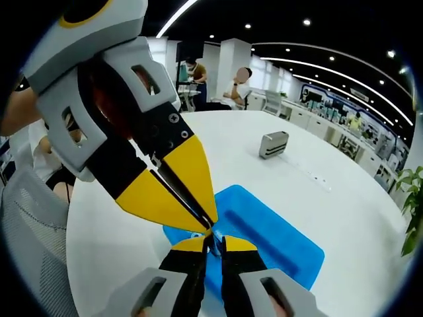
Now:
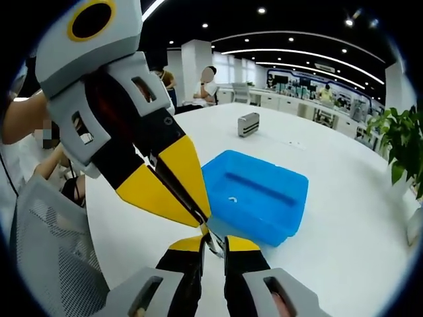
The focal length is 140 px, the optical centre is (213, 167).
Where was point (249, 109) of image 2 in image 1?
[277, 123]
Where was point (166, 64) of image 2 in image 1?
[200, 57]
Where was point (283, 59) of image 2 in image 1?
[320, 77]
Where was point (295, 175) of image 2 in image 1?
[310, 245]
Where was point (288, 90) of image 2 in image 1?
[319, 110]
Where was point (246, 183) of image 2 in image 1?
[248, 232]
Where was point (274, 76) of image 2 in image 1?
[309, 92]
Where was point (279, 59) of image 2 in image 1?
[316, 76]
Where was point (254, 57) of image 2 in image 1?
[292, 69]
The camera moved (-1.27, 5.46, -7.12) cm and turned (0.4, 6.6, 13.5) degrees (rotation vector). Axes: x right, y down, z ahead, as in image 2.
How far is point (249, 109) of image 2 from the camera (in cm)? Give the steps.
In image 1: (277, 123)
Lens distortion: too large to triangulate
Depth: about 86.1 cm
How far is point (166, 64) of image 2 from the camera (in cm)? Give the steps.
In image 1: (200, 57)
Lens distortion: too large to triangulate
Depth: about 136.0 cm
